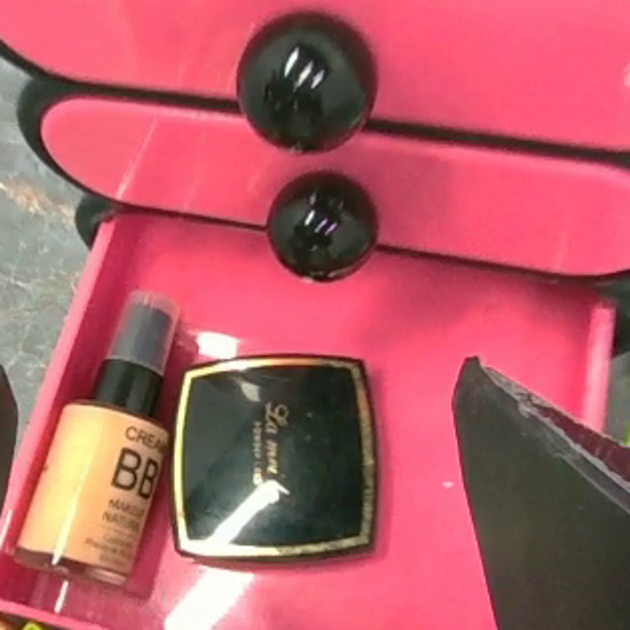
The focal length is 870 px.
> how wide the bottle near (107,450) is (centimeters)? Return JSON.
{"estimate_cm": 3.6}
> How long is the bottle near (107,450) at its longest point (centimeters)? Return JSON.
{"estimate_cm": 9.4}
